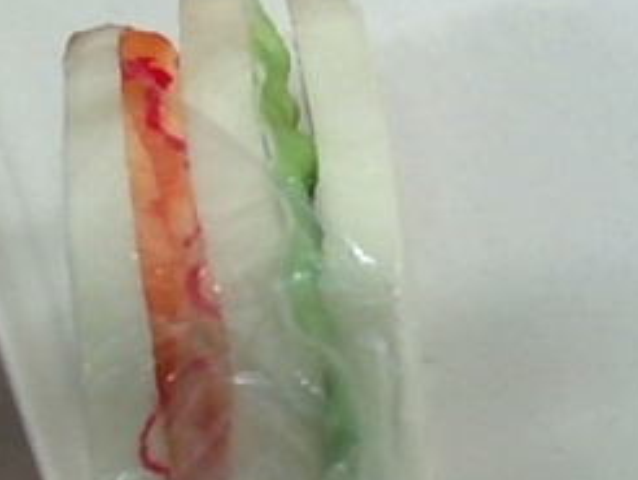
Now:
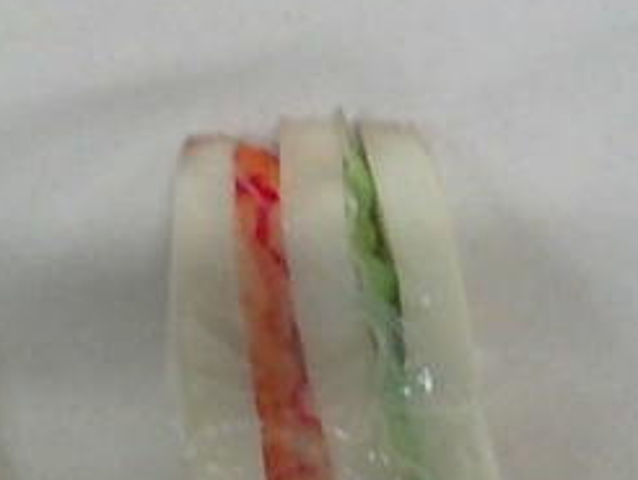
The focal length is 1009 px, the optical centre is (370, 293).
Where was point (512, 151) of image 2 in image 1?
[510, 156]
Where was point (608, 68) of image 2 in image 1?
[581, 76]
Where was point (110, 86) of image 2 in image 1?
hidden
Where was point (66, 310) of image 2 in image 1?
hidden
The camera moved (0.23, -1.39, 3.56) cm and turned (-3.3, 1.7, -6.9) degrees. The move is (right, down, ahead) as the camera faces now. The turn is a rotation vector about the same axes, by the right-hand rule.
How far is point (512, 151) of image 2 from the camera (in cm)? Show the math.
In image 1: (510, 156)
Lens distortion: small
Without the rotation = (510, 156) rotated by (3.3, -1.7, 6.9) degrees = (500, 113)
Parallax in y = 113 - 151 = -38 px
Pixels from centre = 113 - 293 = -180 px
Depth = (focal length * move down - pixels from centre * move ahead) / parallax = (1009 * (-1.39) - (-180) * 3.56) / (-38) = (-1402.51 - (-640.8)) / (-38) = -761.71 / (-38) = 20.0 cm
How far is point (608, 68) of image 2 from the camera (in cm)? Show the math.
In image 1: (581, 76)
Lens distortion: small
Without the rotation = (581, 76) rotated by (3.3, -1.7, 6.9) degrees = (581, 42)
Parallax in x = 581 - 608 = -27 px
Pixels from centre = 581 - 370 = 211 px
Depth = (focal length * move right - pixels from centre * move ahead) / parallax = (1009 * 0.23 - 211 * 3.56) / (-27) = (232.07 - 751.16) / (-27) = -519.09 / (-27) = 19.2 cm
